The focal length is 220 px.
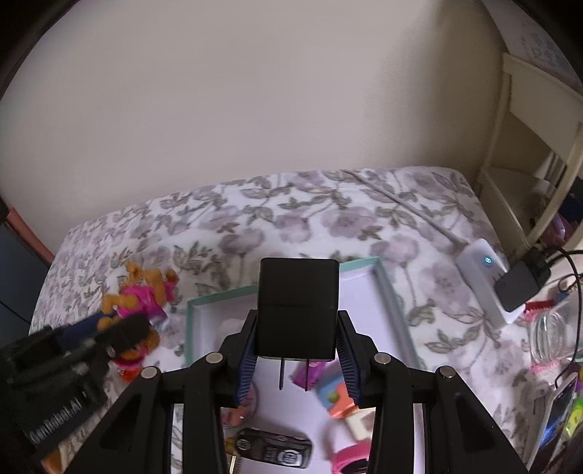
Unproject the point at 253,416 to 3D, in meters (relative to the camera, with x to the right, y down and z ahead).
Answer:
(-0.044, 0.166, 0.187)

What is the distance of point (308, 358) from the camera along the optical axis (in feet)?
0.314

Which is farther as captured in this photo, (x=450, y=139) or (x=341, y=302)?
(x=450, y=139)

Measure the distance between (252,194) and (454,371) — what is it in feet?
1.239

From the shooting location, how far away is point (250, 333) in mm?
97

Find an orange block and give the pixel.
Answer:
[342, 397]

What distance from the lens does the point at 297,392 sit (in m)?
0.197

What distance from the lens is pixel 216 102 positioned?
0.304 m

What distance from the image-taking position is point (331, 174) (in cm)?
37.5

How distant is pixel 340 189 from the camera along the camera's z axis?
0.350 meters

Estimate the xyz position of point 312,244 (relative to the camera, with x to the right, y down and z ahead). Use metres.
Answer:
(0.023, -0.017, 0.299)

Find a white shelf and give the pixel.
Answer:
(528, 175)

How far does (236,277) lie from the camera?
0.950 feet

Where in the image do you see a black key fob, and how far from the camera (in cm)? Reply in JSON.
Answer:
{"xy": [273, 449], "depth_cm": 14.0}

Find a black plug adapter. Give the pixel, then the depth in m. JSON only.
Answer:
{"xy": [296, 308], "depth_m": 0.104}

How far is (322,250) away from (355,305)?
0.086m

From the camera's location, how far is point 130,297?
0.373 feet

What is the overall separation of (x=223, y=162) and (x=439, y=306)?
43.6 centimetres

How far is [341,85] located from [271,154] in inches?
7.17

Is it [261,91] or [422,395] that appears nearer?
[422,395]

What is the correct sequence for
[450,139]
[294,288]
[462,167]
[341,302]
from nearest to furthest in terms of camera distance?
[294,288], [341,302], [450,139], [462,167]

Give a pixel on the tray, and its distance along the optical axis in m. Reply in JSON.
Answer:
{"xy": [395, 317], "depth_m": 0.217}
